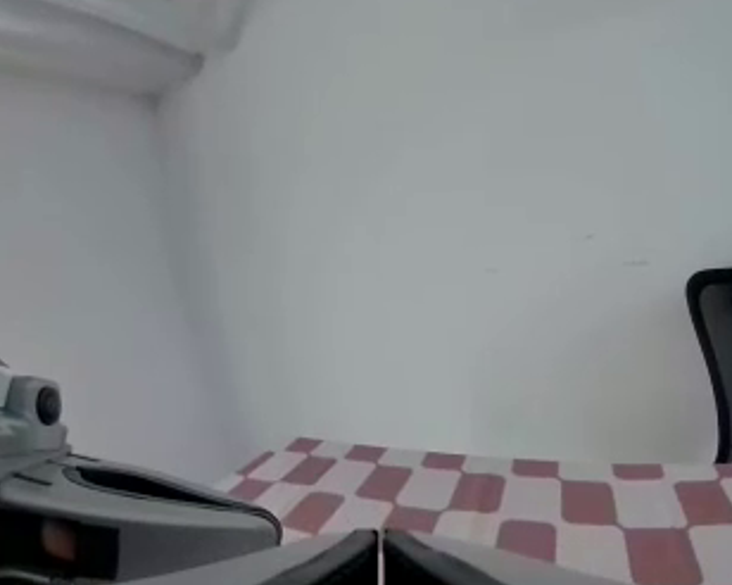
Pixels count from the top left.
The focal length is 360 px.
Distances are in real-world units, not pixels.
[INFO] the spot at pixel (495, 374) ↔ the spot at pixel (685, 410) distance: 56.8 centimeters
[INFO] the spot at pixel (207, 63) ↔ the spot at pixel (120, 272) distance: 89.6 centimeters
[INFO] the spot at pixel (324, 319) ↔ the spot at pixel (131, 529) distance: 113.4 centimeters
